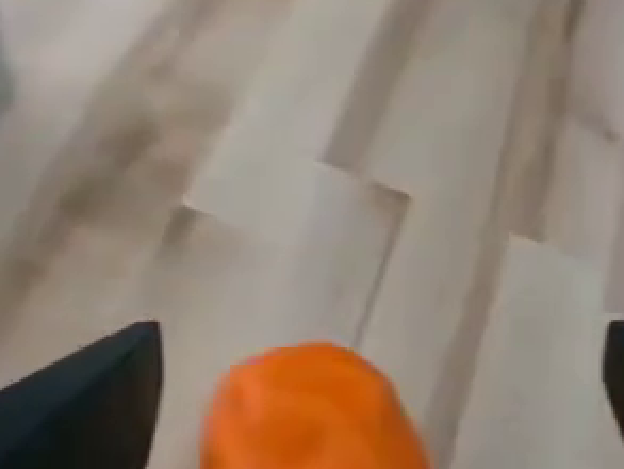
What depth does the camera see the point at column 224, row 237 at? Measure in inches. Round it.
11
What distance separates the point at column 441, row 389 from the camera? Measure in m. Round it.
0.25
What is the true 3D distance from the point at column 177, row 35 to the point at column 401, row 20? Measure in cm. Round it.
11
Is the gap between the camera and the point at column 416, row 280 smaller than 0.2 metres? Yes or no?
no
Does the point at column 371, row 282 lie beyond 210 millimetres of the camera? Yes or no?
yes
